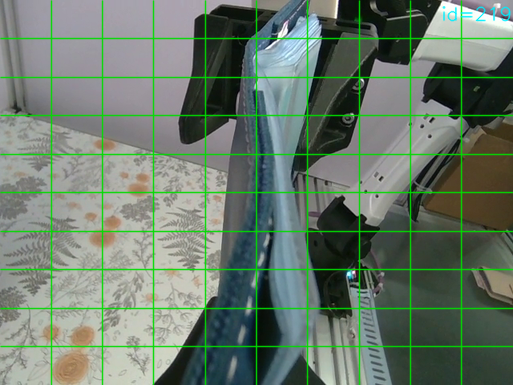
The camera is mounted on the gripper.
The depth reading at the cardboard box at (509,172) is 33 inches.
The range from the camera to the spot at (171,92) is 31 inches.
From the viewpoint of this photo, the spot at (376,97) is 31 inches away.
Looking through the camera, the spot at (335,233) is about 22 inches away.
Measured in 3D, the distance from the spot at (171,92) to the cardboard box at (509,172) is 32 inches.
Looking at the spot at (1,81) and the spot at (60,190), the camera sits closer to the spot at (60,190).
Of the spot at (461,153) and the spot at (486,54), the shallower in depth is the spot at (486,54).
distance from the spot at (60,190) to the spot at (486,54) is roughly 27 inches
